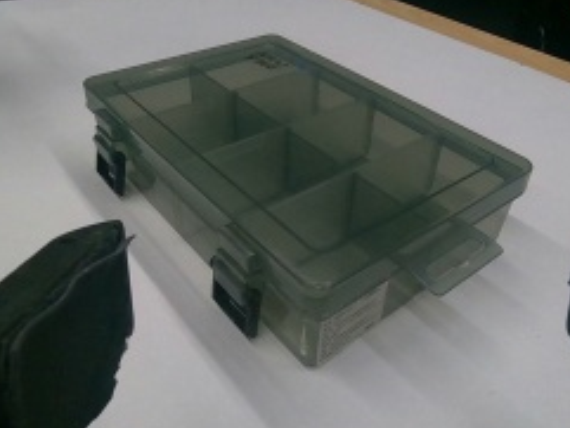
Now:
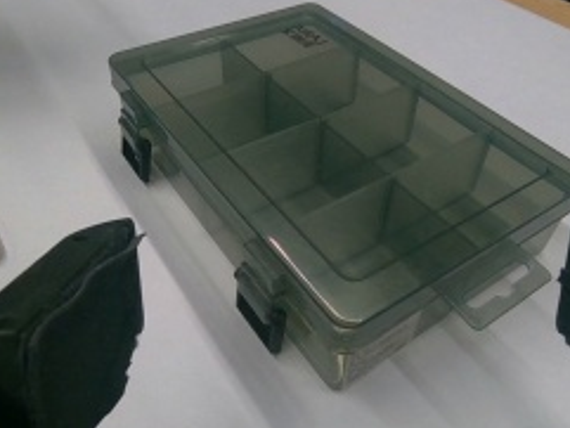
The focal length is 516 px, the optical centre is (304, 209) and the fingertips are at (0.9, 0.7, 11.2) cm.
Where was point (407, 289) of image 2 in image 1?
[372, 258]
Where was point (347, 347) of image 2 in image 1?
[318, 312]
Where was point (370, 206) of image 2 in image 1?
[336, 195]
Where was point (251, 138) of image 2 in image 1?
[223, 143]
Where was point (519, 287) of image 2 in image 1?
[474, 260]
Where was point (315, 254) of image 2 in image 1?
[287, 233]
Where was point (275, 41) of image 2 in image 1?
[240, 65]
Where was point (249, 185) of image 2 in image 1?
[223, 181]
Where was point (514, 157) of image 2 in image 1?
[460, 153]
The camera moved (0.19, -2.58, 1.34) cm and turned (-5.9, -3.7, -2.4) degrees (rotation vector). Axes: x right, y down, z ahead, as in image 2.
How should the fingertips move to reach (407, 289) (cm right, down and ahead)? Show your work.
Match in image 1: (372, 258)
Lens distortion: small
Without the rotation = (372, 258) rotated by (5.9, 3.7, 2.4) degrees = (405, 208)
Disparity in y = 208 - 289 = -81 px
Pixels from centre = 208 - 209 = -1 px
Depth = (focal length * move down - pixels from centre * move ahead) / disparity = (516 * (-2.58) - (-1) * 1.34) / (-81) = (-1331.28 - (-1.34)) / (-81) = -1329.94 / (-81) = 16.4 cm
Right of the camera = (x - centre x) * depth / focal length = (407 - 304) * 16.4 / 516 = 3.3 cm
Down from the camera = (y - centre y) * depth / focal length = (289 - 209) * 16.4 / 516 = 2.5 cm
Offset = (right, down, depth) - fingertips = (3.3, 2.5, 16.4) - (0.9, 0.7, 11.2) = (2.4, 1.8, 5.2) cm
If I closed now, would that point be between the fingertips? no
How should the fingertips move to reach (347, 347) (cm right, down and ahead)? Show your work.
Match in image 1: (318, 312)
Lens distortion: small
Without the rotation = (318, 312) rotated by (5.9, 3.7, 2.4) degrees = (348, 259)
Disparity in y = 259 - 347 = -88 px
Pixels from centre = 259 - 209 = 50 px
Depth = (focal length * move down - pixels from centre * move ahead) / disparity = (516 * (-2.58) - 50 * 1.34) / (-88) = (-1331.28 - 67) / (-88) = -1398.28 / (-88) = 15.9 cm
Right of the camera = (x - centre x) * depth / focal length = (347 - 304) * 15.9 / 516 = 1.3 cm
Down from the camera = (y - centre y) * depth / focal length = (347 - 209) * 15.9 / 516 = 4.3 cm
Offset = (right, down, depth) - fingertips = (1.3, 4.3, 15.9) - (0.9, 0.7, 11.2) = (0.4, 3.6, 4.7) cm
If I closed now, would that point be between the fingertips? no
